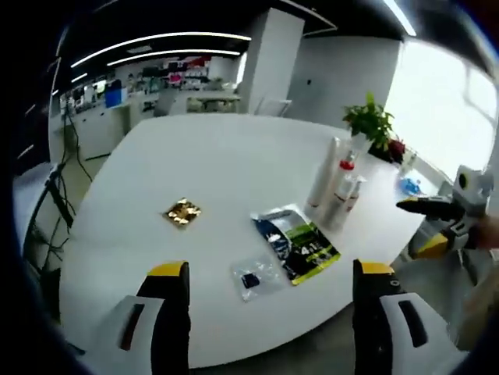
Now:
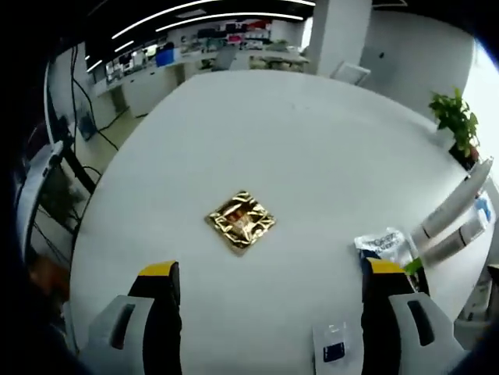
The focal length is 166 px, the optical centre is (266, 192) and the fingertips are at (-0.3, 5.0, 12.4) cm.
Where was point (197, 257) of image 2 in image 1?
[156, 237]
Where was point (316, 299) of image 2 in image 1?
[230, 248]
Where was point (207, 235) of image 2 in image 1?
[161, 223]
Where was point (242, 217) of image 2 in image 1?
[183, 211]
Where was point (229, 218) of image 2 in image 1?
[175, 212]
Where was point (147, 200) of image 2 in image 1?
[121, 210]
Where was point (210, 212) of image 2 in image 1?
[163, 210]
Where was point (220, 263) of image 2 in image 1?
[171, 235]
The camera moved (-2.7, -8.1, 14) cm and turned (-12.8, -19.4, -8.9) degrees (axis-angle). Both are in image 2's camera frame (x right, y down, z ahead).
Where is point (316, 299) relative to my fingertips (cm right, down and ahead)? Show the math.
In image 1: (230, 248)
Lens distortion: too large to triangulate
Depth by eye ≈ 13.8 cm
Right of the camera ≈ 5.2 cm
Down from the camera ≈ 10.9 cm
Offset = (right, down, depth) - fingertips = (5.2, 10.9, 13.8) - (-0.3, 5.0, 12.4) = (5.5, 5.9, 1.4) cm
Between the fingers? no
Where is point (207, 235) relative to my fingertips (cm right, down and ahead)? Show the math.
In image 1: (161, 223)
Lens distortion: large, but it mostly cancels out here
Without the rotation = (161, 223) rotated by (12.8, 19.4, 8.9) degrees = (228, 174)
Shift in y = 174 - 235 = -61 px
Pixels from centre = 174 - 192 = -18 px
Depth = (focal length × move down - pixels from centre × move ahead) / shift = (166 × (-8.1) - (-18) × 14) / (-61) = (-1344.6 - (-252)) / (-61) = -1092.6 / (-61) = 17.9 cm
Right of the camera ≈ -6.9 cm
Down from the camera ≈ 5.0 cm
Offset = (right, down, depth) - fingertips = (-6.9, 5.0, 17.9) - (-0.3, 5.0, 12.4) = (-6.6, 0.0, 5.5) cm
Between the fingers? no
